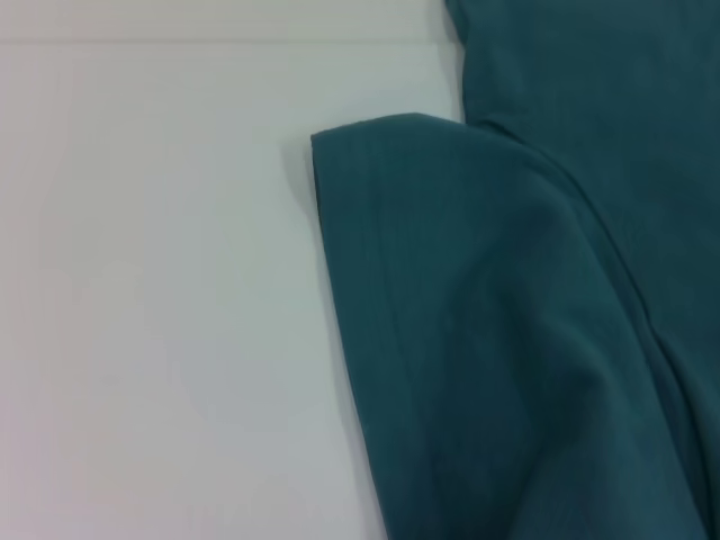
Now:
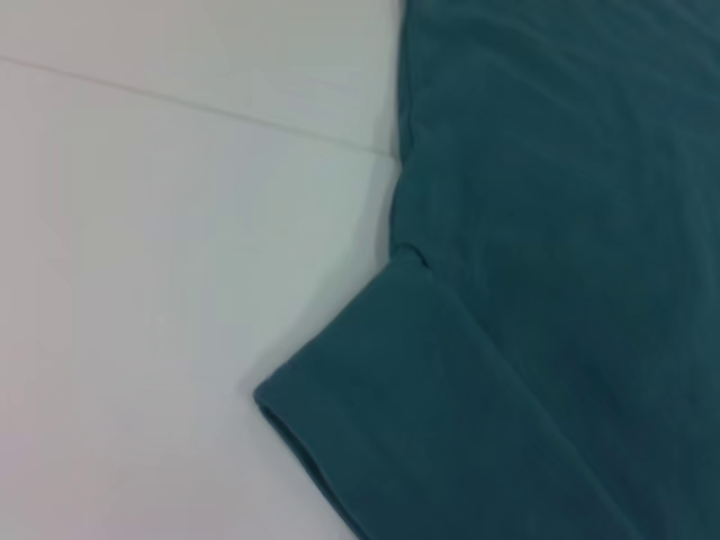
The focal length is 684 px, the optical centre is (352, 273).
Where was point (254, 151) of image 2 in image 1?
[329, 66]
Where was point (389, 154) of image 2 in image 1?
[448, 40]
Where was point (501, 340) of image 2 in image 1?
[590, 178]
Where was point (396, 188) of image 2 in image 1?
[462, 67]
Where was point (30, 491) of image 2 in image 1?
[243, 372]
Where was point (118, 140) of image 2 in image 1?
[214, 85]
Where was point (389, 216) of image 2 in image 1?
[462, 94]
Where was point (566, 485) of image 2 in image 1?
[676, 284]
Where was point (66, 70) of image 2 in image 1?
[151, 36]
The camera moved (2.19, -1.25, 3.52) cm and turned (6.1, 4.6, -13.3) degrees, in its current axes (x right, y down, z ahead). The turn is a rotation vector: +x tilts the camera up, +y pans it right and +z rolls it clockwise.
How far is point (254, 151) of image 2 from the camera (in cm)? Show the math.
Same point in image 1: (329, 66)
Lens distortion: small
With the camera's turn undone = (329, 66) rotated by (-6.1, -4.6, 13.3) degrees = (315, 136)
Parallax in x = 315 - 254 = 61 px
Pixels from centre = 315 - 352 = -37 px
Depth = (focal length * move right - pixels from centre * move ahead) / parallax = (684 * 2.19 - (-37) * 3.52) / 61 = (1497.96 - (-130.24)) / 61 = 1628.2 / 61 = 26.7 cm
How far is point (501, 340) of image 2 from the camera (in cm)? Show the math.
Same point in image 1: (590, 178)
Lens distortion: small
With the camera's turn undone = (590, 178) rotated by (-6.1, -4.6, 13.3) degrees = (536, 301)
Parallax in y = 301 - 340 = -39 px
Pixels from centre = 301 - 273 = 28 px
Depth = (focal length * move down - pixels from centre * move ahead) / parallax = (684 * (-1.25) - 28 * 3.52) / (-39) = (-855 - 98.56) / (-39) = -953.56 / (-39) = 24.5 cm
